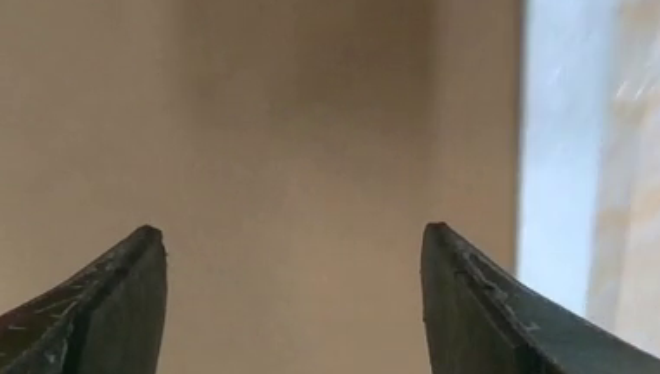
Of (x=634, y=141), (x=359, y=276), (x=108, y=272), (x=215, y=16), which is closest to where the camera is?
(x=108, y=272)

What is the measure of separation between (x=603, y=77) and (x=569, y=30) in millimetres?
16

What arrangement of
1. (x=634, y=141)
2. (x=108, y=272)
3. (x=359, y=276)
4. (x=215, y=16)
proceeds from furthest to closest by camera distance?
(x=359, y=276) → (x=634, y=141) → (x=215, y=16) → (x=108, y=272)

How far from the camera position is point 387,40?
0.17 m

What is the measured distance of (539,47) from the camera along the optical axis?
0.18 meters

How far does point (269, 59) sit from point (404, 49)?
32mm

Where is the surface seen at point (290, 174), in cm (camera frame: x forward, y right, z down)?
(19.6, -1.1, -0.4)

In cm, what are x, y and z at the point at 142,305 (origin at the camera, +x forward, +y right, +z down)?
(12.5, -3.1, 1.9)

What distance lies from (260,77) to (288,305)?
2.92 inches

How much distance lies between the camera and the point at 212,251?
21.1 centimetres

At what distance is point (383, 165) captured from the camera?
0.645 ft

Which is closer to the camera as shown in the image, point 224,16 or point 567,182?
point 224,16

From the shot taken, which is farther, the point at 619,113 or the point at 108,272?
the point at 619,113

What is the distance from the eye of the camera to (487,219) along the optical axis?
0.21m

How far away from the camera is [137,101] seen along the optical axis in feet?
0.60

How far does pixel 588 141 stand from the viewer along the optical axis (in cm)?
19.4

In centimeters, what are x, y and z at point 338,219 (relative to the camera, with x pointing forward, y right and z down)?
(20.5, 0.2, 0.8)

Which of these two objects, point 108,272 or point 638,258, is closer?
point 108,272

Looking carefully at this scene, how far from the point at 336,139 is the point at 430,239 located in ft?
0.19

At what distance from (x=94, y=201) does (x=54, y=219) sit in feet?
0.04

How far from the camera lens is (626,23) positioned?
0.575ft

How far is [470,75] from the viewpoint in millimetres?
184

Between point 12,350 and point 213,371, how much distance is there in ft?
0.53
